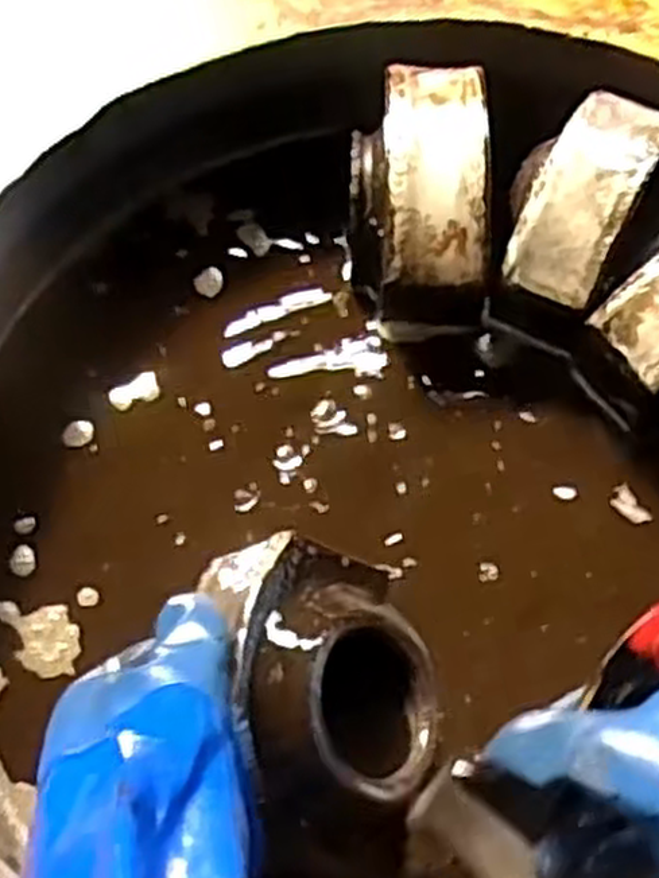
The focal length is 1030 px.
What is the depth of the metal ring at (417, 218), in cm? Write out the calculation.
Opposite edges: (416, 65), (414, 338)
Actual size: about 17.2 cm
Apparent size = sqrt((416 - 414)^2 + (338 - 65)^2) = 273 px
Depth = focal length * actual size / apparent size = 1030 * 17.2 / 273 = 64.9 cm
